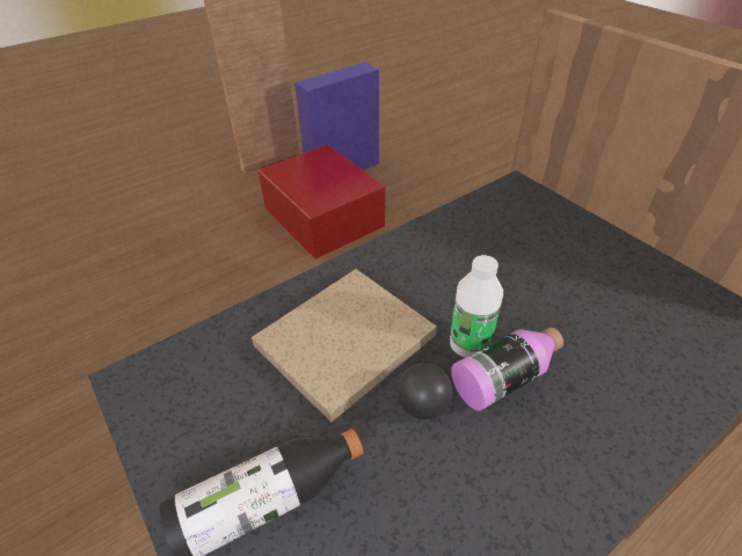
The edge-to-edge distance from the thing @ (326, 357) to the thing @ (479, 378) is 6.5 centimeters.
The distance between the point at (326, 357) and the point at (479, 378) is 20.1 centimeters.
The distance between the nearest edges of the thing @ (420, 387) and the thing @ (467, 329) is 6.4 centimeters.
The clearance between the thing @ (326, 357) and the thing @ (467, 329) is 2.0 centimeters.
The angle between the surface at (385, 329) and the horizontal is 0°.
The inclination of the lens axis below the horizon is 44°.
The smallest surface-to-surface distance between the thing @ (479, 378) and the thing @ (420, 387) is 1.6 centimeters.
